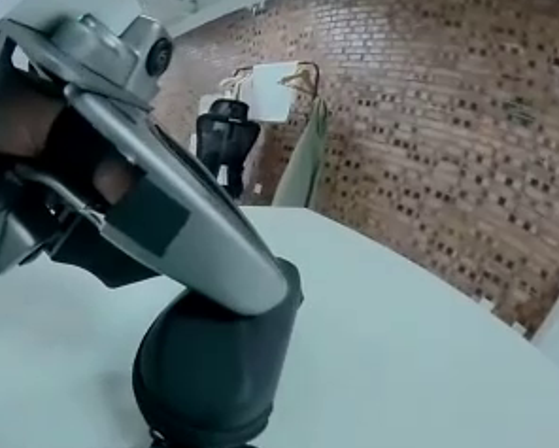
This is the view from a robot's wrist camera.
Checking the spot at pixel (72, 299) against the spot at pixel (340, 157), the one with less depth is the spot at pixel (72, 299).
Between the spot at pixel (403, 441) and the spot at pixel (82, 439), the distance is 194 millimeters.
Out of the spot at pixel (76, 324) and the spot at pixel (416, 231), the one further from the camera is the spot at pixel (416, 231).
Of the spot at pixel (403, 441) and the spot at pixel (201, 146), nearest the camera position is the spot at pixel (403, 441).
The spot at pixel (82, 439) appears at a camera distance of 89 millimeters.
Going straight from the spot at pixel (416, 231) to the spot at pixel (76, 324) covers 2195 millimeters.
As the crow flies, the spot at pixel (340, 157) to the spot at pixel (201, 146) is 1116 millimeters.
